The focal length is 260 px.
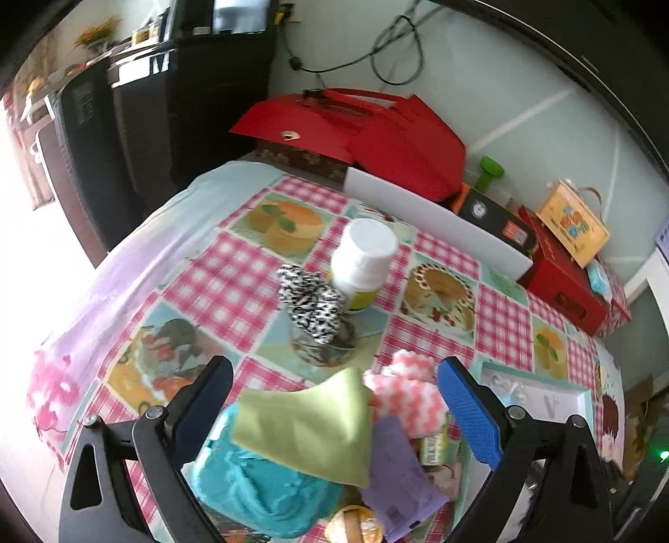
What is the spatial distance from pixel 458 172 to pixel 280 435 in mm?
507

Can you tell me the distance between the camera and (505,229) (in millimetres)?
390

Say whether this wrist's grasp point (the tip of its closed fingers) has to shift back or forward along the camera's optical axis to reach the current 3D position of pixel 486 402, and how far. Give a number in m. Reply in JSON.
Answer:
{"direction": "back", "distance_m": 0.060}

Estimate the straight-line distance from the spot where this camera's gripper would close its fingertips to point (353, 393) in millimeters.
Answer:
46

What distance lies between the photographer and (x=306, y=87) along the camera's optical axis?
0.577 meters

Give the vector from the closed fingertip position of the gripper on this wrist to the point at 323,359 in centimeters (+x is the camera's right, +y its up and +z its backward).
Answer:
(-1.0, -3.8, -12.1)

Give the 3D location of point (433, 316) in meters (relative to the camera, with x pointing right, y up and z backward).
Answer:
(0.127, -0.038, -0.308)

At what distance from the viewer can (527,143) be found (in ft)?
1.477

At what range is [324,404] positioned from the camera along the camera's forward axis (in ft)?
0.500

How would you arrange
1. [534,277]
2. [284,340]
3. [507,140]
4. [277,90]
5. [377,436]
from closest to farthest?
[377,436]
[284,340]
[534,277]
[507,140]
[277,90]

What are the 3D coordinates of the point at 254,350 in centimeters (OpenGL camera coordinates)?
(-7.8, -6.3, -24.1)

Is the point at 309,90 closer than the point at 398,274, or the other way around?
the point at 398,274

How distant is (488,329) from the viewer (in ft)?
1.022

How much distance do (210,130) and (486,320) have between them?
2.260 ft

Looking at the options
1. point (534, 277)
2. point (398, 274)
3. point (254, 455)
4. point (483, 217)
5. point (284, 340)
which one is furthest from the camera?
point (534, 277)

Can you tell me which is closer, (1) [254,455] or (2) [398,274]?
(1) [254,455]

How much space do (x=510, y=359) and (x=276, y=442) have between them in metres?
0.325

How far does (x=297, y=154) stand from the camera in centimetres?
57.3

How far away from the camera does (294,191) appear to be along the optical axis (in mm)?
396

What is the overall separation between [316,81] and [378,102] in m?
0.233

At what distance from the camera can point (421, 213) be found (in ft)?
1.410

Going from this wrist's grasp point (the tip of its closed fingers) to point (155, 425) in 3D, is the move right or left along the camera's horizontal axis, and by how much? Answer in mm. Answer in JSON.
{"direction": "left", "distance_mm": 54}

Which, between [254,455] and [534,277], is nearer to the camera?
[254,455]

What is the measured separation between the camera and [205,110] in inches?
16.81

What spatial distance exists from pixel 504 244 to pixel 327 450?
1.489 feet

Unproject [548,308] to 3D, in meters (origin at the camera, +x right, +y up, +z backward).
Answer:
(0.423, -0.041, -0.371)

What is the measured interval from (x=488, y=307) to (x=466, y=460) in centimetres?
23.1
